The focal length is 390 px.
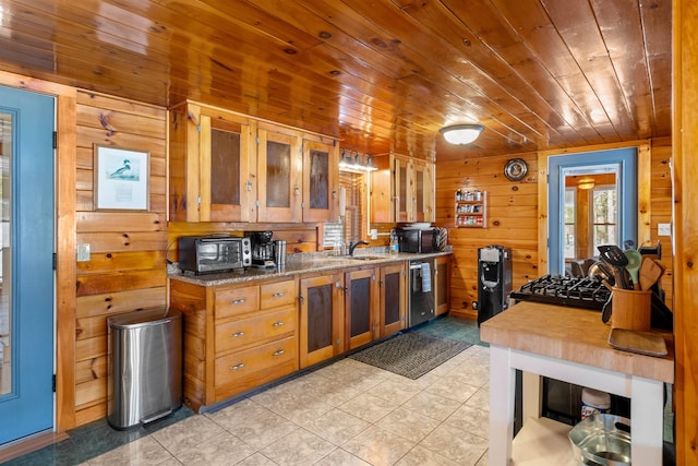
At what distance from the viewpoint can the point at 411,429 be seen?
2.41 m

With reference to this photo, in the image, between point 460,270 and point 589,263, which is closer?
point 589,263

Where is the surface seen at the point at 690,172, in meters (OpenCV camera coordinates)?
(0.81, -0.14, 0.92)

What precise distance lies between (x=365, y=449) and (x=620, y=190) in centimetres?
369

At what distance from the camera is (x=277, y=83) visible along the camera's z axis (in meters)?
2.41

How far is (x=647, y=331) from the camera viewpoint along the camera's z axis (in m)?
1.22

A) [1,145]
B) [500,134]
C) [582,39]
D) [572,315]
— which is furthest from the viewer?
[500,134]

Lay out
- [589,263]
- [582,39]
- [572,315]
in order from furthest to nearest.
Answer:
[589,263], [582,39], [572,315]

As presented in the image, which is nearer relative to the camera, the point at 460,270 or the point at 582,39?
the point at 582,39

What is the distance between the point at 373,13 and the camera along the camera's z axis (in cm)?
162

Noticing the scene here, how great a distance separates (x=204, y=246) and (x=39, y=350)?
113 cm

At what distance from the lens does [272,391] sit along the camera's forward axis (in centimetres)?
292

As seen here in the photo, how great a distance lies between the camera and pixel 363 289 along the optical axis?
12.5 ft

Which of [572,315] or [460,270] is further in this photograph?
[460,270]

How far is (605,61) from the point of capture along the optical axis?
2.09 m

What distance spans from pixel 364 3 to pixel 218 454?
7.76ft

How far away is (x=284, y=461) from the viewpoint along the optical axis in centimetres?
209

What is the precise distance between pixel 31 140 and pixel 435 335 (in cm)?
392

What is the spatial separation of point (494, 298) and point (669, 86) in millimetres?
2734

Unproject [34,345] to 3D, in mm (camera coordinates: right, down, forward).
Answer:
(-1896, 677, 2328)

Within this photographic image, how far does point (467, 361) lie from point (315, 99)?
104 inches

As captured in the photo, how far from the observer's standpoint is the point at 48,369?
238cm

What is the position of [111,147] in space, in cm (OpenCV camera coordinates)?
(-160, -57, 261)
